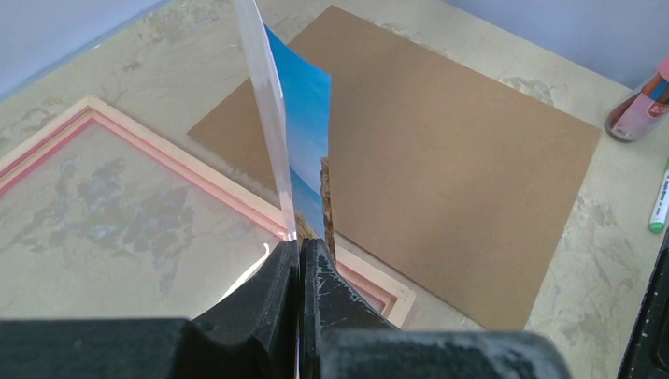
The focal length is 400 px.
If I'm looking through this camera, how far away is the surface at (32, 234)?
approx. 389 millimeters
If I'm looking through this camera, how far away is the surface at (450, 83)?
approx. 533 millimeters
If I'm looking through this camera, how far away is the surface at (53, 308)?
approx. 356 millimeters
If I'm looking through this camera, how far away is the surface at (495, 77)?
approx. 544 millimeters
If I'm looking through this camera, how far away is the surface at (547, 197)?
approx. 449 millimeters
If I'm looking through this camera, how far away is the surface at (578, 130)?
approx. 501 millimeters
